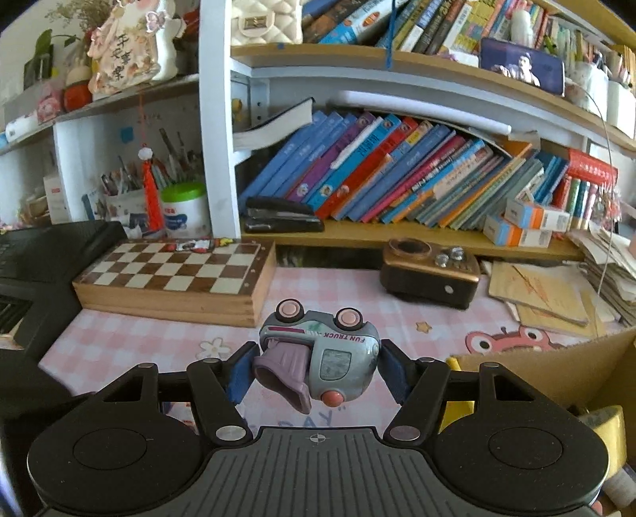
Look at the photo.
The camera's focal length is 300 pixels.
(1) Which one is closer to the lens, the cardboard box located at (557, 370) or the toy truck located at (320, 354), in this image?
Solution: the toy truck
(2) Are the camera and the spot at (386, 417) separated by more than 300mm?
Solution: nope
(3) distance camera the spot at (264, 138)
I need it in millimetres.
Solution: 401mm
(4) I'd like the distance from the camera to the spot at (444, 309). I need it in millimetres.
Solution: 369mm
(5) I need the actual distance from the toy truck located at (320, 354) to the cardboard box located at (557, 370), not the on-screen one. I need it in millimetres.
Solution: 172mm
